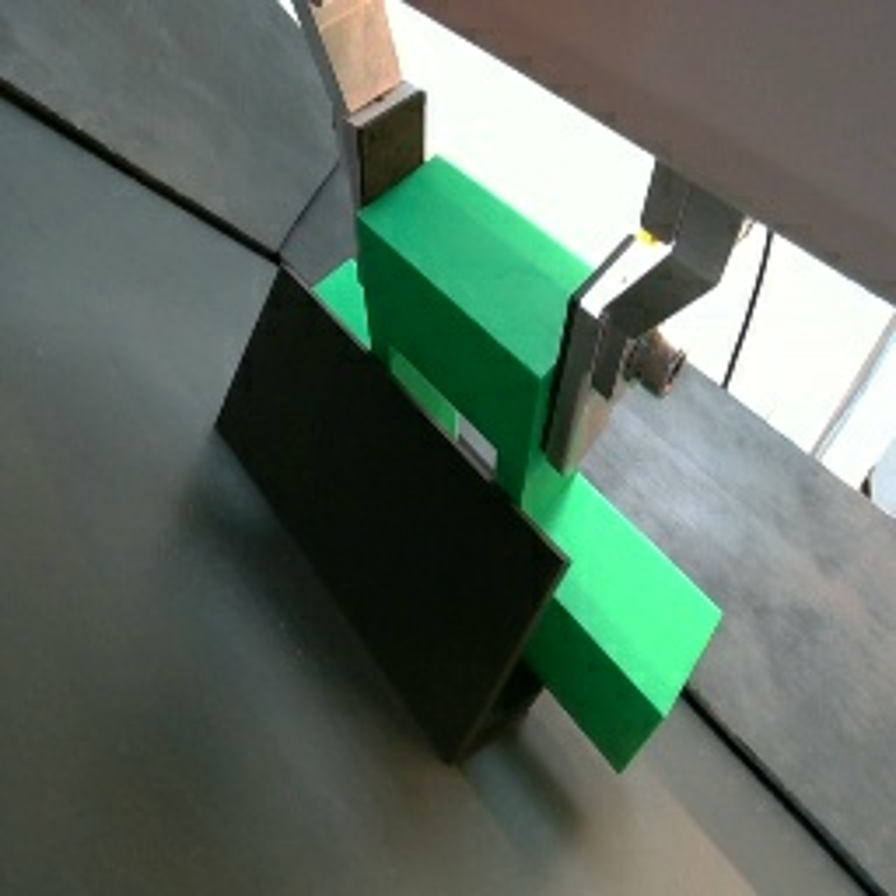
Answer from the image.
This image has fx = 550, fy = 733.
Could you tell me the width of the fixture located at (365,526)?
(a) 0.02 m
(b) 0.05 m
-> (b) 0.05 m
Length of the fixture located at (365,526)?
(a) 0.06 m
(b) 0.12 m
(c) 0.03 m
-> (b) 0.12 m
